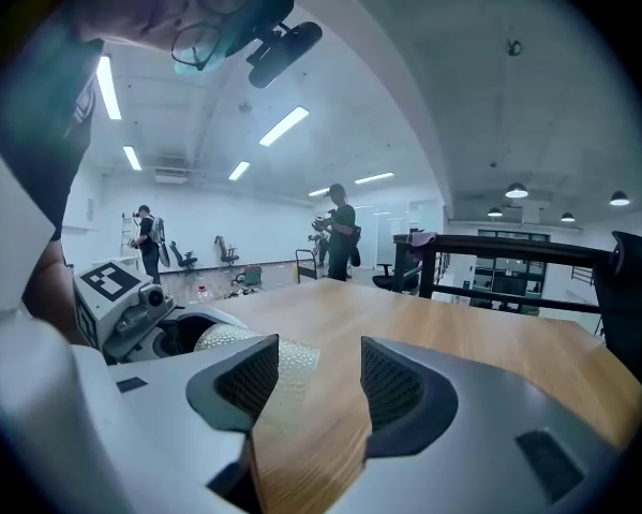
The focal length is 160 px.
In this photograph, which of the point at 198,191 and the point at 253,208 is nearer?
the point at 198,191

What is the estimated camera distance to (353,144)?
3.717 meters

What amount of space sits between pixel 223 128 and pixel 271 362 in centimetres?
454.7

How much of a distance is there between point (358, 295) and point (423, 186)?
5.428 metres

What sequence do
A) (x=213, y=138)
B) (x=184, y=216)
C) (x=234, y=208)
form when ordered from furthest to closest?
1. (x=234, y=208)
2. (x=184, y=216)
3. (x=213, y=138)

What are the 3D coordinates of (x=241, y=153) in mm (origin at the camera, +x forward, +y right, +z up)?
(3827, -2222, 2895)

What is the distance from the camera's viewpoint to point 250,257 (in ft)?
18.867

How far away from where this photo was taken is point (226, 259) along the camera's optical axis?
516.9cm

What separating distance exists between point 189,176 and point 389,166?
245.50 inches

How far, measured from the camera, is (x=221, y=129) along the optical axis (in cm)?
275.5

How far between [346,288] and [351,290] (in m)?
0.036

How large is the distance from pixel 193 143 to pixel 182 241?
3.020m

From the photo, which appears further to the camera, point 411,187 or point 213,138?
point 411,187

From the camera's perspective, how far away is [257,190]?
560.7 cm

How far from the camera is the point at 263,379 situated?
72mm

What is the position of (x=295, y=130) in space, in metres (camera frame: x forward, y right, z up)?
(3.183, -0.599, 2.950)

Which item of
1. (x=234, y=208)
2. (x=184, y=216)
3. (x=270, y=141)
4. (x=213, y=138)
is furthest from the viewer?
(x=234, y=208)

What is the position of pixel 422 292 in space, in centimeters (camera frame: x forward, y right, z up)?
(70.6, 50.1, -17.3)

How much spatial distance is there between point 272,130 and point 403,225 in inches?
175.43

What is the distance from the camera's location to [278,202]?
20.145 feet

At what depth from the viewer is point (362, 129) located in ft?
10.294

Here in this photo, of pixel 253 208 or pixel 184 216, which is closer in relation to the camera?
pixel 184 216

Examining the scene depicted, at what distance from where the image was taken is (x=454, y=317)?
1.343ft
